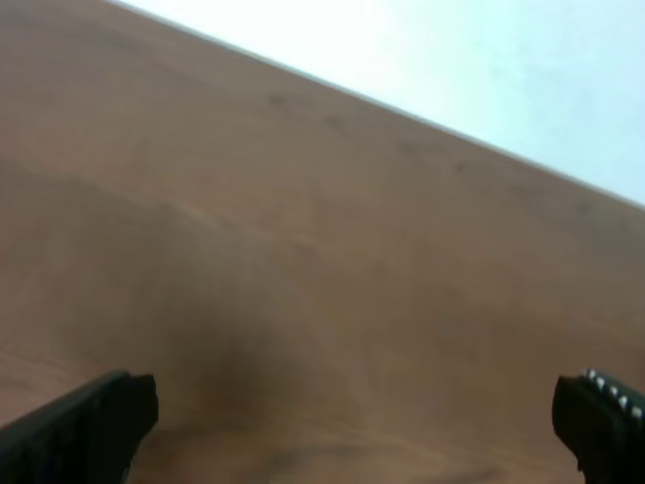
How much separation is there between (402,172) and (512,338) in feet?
0.86

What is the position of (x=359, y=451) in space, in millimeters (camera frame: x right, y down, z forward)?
(29, 162, 336)

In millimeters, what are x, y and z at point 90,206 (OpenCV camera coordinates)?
(-206, -32, 406)

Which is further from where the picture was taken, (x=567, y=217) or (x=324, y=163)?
(x=567, y=217)

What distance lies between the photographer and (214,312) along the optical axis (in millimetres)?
375

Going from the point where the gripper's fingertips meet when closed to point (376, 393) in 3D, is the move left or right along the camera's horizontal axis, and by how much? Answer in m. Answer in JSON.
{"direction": "right", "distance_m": 0.040}

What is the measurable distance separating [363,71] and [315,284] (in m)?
0.40

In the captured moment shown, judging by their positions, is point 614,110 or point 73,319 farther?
point 614,110

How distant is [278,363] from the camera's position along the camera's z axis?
363mm

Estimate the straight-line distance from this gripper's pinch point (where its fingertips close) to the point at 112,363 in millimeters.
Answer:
282

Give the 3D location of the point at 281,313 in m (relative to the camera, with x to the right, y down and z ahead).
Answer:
(-0.036, 0.064, 0.395)

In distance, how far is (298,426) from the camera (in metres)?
0.33

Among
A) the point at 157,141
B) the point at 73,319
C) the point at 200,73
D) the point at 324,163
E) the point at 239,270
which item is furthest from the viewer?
the point at 200,73

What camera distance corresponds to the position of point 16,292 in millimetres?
336

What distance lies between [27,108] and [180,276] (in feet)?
0.82

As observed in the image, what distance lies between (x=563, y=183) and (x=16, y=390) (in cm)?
79.5

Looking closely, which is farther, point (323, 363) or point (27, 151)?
point (27, 151)

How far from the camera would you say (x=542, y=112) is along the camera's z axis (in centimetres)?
68.7

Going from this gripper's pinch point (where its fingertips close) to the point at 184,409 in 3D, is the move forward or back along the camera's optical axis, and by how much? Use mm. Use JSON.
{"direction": "forward", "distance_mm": 223}

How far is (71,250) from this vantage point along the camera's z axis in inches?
14.64

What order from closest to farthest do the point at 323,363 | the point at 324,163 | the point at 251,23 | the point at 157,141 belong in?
1. the point at 323,363
2. the point at 157,141
3. the point at 324,163
4. the point at 251,23

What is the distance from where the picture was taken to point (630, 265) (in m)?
0.64

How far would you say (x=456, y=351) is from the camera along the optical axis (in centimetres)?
42.7

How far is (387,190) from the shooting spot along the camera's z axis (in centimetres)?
56.4

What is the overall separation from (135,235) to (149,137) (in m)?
0.14

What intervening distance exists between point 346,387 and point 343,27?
0.51 m

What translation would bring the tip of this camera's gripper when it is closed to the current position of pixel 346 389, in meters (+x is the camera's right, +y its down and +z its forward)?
(0.013, 0.090, 0.271)
